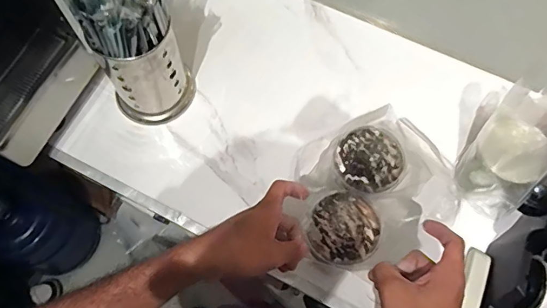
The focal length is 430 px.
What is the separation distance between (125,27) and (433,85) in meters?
0.515

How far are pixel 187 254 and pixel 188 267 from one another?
0.041ft

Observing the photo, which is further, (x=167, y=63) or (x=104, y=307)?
(x=167, y=63)

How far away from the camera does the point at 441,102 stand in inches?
29.17

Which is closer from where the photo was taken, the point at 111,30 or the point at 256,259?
the point at 256,259

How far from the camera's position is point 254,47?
29.94 inches

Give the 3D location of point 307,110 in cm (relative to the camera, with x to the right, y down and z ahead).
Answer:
(5.7, -7.5, 73.3)

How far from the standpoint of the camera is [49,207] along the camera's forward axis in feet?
3.468

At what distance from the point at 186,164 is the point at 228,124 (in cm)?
9.8

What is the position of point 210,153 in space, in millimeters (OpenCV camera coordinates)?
(-104, -1, 698)

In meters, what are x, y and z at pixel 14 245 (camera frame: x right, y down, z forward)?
(-0.635, 0.224, 1.011)

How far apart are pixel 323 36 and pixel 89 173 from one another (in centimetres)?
46.6

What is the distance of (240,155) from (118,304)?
0.369 meters

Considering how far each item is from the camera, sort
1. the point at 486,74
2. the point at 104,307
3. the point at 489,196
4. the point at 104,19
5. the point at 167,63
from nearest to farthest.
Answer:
the point at 104,307
the point at 104,19
the point at 167,63
the point at 489,196
the point at 486,74

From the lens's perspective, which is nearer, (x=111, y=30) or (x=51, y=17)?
(x=111, y=30)

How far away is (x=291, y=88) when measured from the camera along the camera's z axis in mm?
741

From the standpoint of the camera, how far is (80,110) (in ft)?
2.313

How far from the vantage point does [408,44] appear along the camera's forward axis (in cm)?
78.8

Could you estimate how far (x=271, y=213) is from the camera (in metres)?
0.413

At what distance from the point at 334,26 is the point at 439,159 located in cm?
41.3

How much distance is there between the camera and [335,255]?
50.5cm

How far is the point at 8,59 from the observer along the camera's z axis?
610 millimetres

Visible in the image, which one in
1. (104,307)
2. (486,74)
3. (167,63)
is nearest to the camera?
(104,307)
